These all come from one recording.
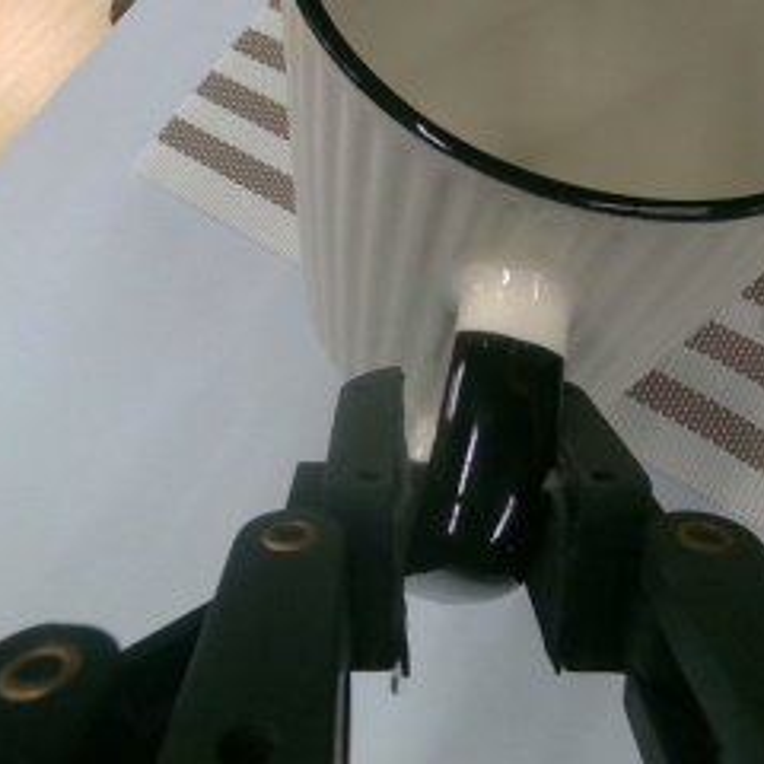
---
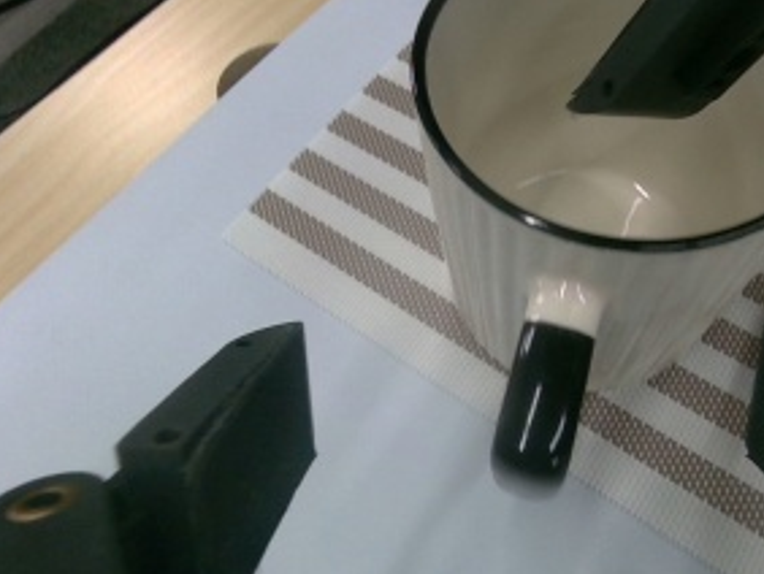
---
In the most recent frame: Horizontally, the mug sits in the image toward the right.
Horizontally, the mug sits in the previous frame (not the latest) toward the right.
